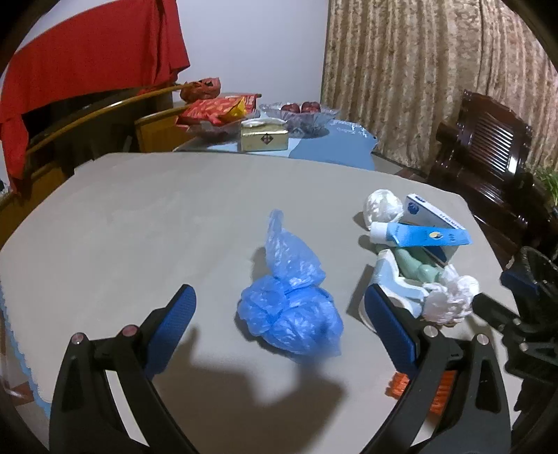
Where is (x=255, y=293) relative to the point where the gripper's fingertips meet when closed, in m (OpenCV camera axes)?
(-0.021, 0.017, 0.038)

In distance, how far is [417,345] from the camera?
59 mm

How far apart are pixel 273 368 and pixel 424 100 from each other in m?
2.251

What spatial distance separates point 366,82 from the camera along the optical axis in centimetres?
169.7

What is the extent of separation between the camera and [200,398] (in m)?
0.127

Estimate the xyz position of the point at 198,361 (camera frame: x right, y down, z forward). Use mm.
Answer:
(-73, 117, 154)

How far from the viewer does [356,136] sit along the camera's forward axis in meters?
0.699

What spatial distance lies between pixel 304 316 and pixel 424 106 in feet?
7.222

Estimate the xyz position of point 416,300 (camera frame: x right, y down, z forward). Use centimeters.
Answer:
(13.0, 6.7, 16.8)

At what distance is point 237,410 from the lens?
0.123 metres

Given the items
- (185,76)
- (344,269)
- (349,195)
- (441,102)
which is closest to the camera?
(344,269)

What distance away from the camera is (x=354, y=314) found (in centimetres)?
19.5

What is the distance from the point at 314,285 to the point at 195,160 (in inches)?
17.62

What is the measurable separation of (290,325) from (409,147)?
222.0 centimetres

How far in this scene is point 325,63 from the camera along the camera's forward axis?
189.5cm

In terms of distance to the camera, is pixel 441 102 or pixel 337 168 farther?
pixel 441 102

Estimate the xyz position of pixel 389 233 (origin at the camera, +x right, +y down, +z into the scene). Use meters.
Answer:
(0.130, 0.005, 0.236)

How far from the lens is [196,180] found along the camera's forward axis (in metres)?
0.404

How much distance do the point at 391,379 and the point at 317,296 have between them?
10.9cm

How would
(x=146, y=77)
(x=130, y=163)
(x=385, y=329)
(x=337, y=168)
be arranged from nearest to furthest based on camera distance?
1. (x=385, y=329)
2. (x=337, y=168)
3. (x=130, y=163)
4. (x=146, y=77)

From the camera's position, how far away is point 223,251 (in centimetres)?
25.9

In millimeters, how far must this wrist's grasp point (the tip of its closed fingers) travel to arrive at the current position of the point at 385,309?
66

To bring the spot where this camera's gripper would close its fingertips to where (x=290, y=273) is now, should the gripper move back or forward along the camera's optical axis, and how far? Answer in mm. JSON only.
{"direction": "forward", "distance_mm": 49}

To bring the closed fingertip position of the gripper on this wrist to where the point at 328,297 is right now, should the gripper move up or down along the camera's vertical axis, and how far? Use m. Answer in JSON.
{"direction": "down", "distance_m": 0.025}

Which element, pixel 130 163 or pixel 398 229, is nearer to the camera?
pixel 398 229

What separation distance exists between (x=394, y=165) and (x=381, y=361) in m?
2.115

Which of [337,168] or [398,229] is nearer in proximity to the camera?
[398,229]
